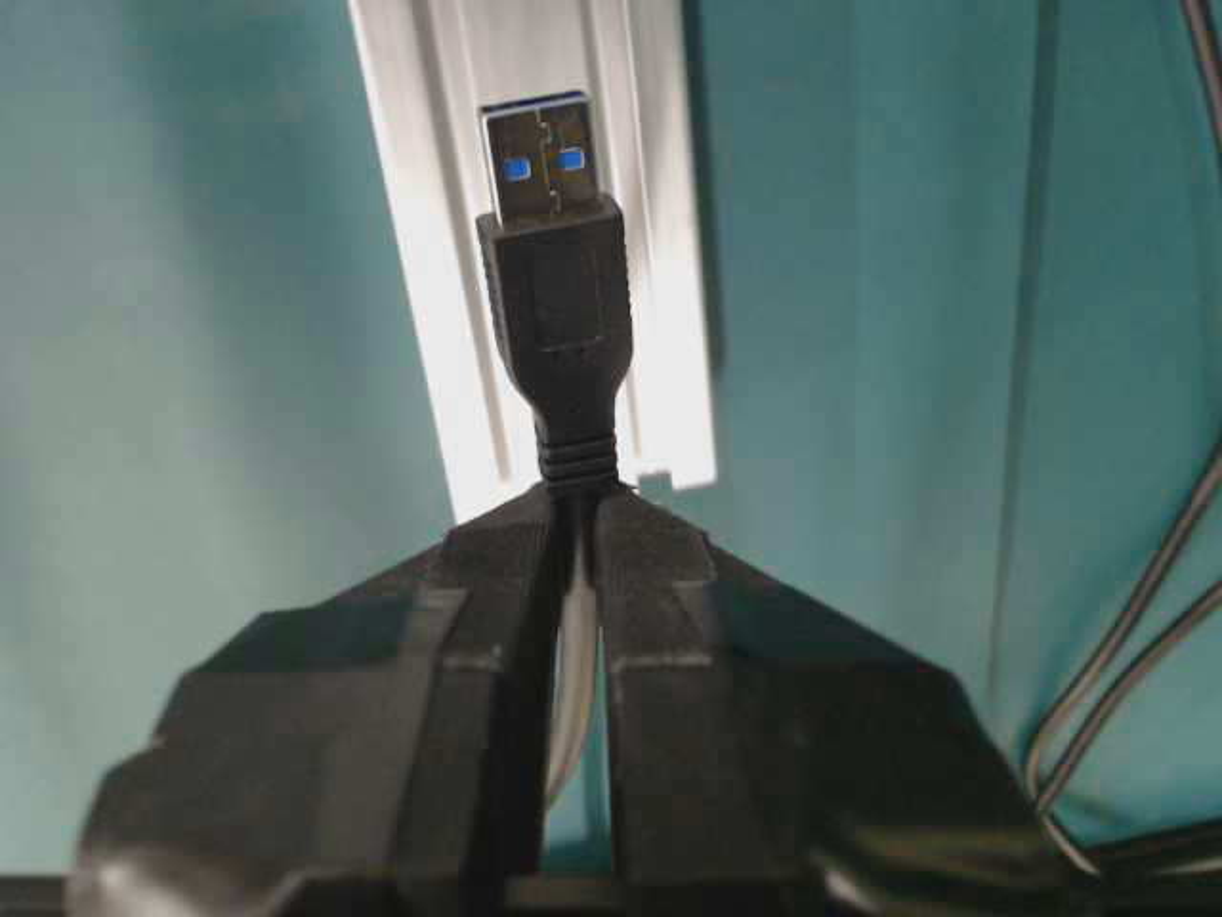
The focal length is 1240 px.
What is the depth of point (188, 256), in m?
0.261
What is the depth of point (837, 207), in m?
0.284
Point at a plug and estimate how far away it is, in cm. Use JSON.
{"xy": [554, 230], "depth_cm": 15.3}
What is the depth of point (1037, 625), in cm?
36.5
